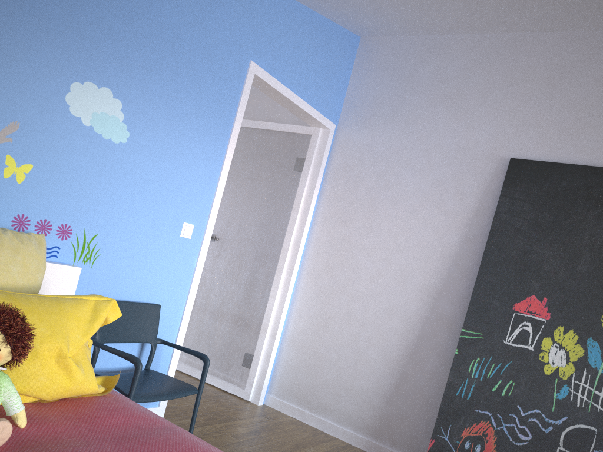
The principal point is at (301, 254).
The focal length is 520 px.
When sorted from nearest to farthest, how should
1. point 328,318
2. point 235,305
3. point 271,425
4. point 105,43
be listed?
point 105,43 < point 271,425 < point 328,318 < point 235,305

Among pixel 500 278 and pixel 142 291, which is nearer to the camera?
pixel 142 291

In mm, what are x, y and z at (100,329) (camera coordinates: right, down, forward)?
(-930, 346, 2419)

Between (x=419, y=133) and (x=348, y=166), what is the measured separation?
557 mm

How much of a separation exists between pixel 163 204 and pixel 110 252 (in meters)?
0.38

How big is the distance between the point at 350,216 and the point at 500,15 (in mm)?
1544

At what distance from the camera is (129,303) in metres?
2.58

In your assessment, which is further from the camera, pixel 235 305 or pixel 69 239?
pixel 235 305

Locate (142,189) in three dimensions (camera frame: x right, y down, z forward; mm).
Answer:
(-784, -320, 2567)

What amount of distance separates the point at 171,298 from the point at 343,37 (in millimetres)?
2217

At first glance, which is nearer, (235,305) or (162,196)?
(162,196)

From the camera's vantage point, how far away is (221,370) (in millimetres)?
3952

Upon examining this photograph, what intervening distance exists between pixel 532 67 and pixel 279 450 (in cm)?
276

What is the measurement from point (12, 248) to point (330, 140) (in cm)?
250

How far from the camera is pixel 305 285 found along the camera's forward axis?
3823mm

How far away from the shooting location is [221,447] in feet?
9.23

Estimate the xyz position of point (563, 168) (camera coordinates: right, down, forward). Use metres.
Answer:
(1.50, -0.50, 2.99)

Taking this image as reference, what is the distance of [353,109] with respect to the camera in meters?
3.84

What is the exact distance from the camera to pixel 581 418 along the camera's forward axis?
8.67 feet

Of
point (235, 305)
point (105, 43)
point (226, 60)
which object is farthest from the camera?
point (235, 305)

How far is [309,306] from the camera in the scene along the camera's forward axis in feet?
12.4

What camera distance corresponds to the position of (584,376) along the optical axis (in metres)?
2.68

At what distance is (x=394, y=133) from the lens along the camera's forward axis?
11.9 ft
